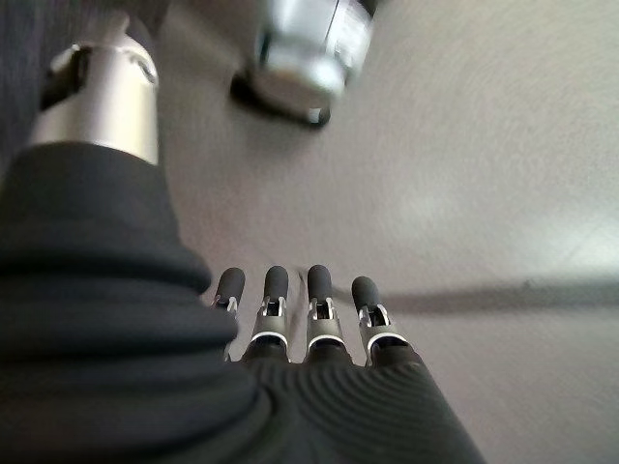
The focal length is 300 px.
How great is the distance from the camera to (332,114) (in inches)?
20.51

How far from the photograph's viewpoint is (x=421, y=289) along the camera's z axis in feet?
1.955

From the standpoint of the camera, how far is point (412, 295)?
1.952 feet

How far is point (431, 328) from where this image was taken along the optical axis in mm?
612

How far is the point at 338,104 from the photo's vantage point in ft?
1.701

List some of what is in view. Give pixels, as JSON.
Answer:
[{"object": "plain grey floor", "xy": [484, 174]}]

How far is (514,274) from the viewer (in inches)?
24.18
